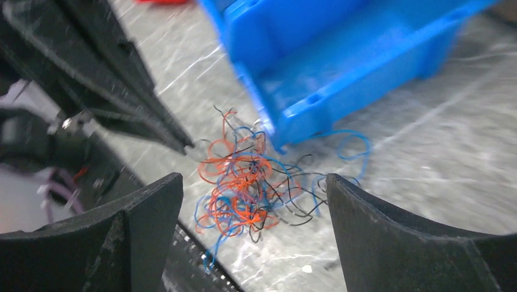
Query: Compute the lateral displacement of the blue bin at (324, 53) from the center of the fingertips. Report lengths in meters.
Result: right by 0.091 m
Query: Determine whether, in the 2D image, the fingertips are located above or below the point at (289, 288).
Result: above
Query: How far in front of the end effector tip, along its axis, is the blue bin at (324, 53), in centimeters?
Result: 25.9 cm
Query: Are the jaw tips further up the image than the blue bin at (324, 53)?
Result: no
